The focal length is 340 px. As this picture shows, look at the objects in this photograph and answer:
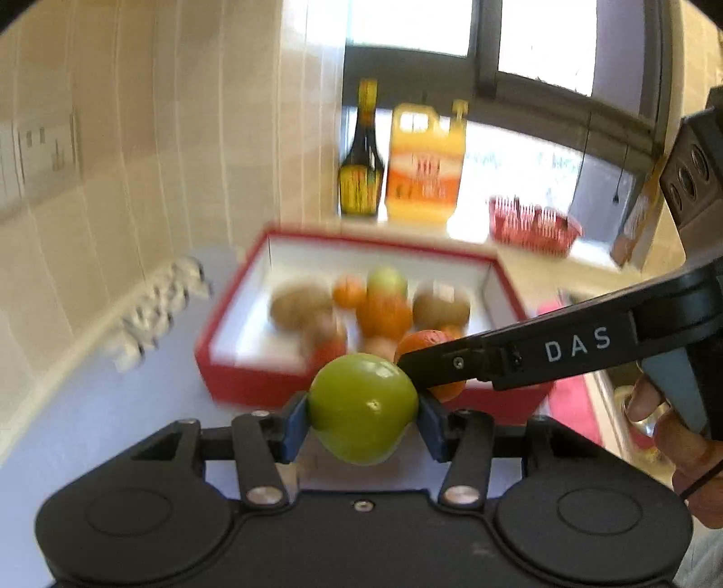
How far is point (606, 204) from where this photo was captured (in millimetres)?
601

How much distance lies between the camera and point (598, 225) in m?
0.637

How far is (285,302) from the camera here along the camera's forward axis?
1.076 ft

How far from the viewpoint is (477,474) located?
0.065 metres

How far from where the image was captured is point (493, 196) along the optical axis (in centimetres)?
66.4

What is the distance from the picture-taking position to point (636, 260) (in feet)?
1.840

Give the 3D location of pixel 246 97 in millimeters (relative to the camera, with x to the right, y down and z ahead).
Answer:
(-135, -250, 323)

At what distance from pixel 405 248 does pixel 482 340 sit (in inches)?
12.54

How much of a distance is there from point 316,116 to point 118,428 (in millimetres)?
450

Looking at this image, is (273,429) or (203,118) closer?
(273,429)

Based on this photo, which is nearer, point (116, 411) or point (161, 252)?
point (116, 411)

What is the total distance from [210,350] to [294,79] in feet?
1.055

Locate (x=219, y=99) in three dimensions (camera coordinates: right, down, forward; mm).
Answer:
(-173, -258, 326)

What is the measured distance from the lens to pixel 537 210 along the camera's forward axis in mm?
604

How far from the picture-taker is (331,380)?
0.419 feet

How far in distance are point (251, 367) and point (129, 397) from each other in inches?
5.64

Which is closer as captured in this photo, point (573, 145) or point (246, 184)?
point (246, 184)

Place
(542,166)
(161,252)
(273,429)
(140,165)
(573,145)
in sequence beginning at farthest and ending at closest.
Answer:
(542,166)
(573,145)
(161,252)
(140,165)
(273,429)

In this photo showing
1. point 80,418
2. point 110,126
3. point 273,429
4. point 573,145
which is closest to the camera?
point 273,429

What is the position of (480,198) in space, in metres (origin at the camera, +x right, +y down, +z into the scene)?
(0.263, -0.251, 0.691)

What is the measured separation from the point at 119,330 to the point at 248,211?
222 mm

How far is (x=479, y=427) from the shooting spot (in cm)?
8.9

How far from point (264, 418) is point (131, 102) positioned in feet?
1.380
